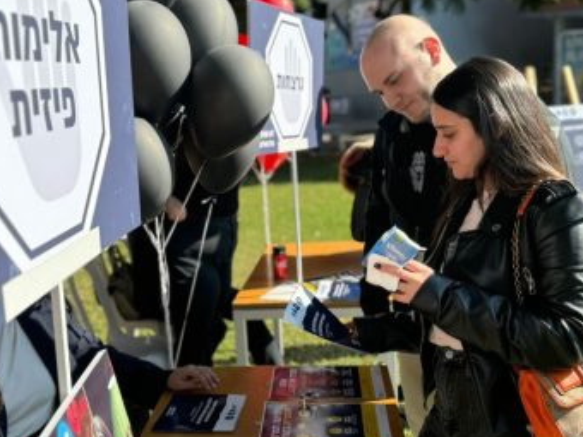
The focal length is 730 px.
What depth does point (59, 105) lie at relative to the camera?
116cm

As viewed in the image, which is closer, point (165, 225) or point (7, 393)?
point (7, 393)

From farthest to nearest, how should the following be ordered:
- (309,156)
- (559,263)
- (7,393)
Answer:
1. (309,156)
2. (7,393)
3. (559,263)

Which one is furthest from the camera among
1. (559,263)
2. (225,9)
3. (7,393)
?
(225,9)

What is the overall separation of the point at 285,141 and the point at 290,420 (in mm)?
1387

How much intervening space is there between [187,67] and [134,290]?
1.51 meters

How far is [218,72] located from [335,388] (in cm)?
110

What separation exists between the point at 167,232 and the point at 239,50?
1.19 m

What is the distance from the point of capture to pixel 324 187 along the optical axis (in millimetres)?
11900

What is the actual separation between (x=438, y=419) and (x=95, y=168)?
108 centimetres

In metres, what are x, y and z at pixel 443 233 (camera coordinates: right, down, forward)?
(0.39, 0.04, 1.89)

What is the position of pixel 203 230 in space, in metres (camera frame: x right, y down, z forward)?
(-0.43, 0.06, 3.55)

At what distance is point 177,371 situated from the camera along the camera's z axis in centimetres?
235

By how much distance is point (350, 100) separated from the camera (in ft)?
83.3

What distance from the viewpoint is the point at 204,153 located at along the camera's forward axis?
2575 mm

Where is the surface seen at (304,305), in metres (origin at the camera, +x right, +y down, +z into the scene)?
(0.03, 0.24, 2.04)

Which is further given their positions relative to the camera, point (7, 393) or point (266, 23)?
point (266, 23)

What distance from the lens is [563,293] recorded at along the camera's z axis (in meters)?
1.52

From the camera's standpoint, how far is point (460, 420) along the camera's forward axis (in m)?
1.72

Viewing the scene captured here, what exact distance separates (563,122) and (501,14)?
2592 centimetres

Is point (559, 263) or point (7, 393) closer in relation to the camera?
point (559, 263)

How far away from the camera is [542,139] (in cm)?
166

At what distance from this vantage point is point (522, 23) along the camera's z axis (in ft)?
96.7
